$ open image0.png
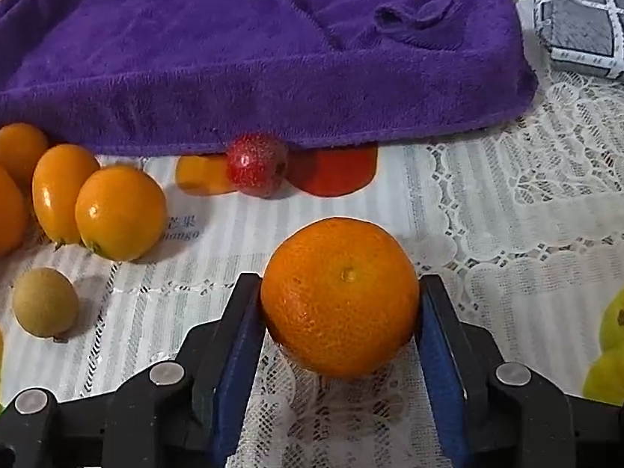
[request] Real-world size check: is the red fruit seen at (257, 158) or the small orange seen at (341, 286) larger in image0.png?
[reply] the small orange
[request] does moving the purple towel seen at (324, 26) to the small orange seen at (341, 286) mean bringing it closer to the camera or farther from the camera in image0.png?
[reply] closer
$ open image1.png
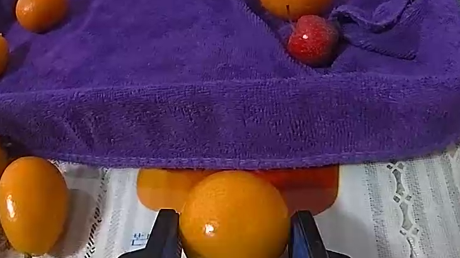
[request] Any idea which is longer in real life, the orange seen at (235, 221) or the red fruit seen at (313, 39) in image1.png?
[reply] the orange
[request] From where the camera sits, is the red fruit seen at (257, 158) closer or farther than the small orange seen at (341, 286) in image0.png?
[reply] farther
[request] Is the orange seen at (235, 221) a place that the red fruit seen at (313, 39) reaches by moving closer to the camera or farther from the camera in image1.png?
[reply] closer
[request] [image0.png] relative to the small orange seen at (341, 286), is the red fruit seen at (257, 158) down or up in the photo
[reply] up
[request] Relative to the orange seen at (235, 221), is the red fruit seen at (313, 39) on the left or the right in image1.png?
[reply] right
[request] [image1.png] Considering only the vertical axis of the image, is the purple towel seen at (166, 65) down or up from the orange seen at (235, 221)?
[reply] up
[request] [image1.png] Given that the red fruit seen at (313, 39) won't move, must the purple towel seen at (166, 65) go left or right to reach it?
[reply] right
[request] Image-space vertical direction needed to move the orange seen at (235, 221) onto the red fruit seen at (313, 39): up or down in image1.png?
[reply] up
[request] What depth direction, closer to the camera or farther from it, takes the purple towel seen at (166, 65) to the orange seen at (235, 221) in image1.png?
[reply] closer
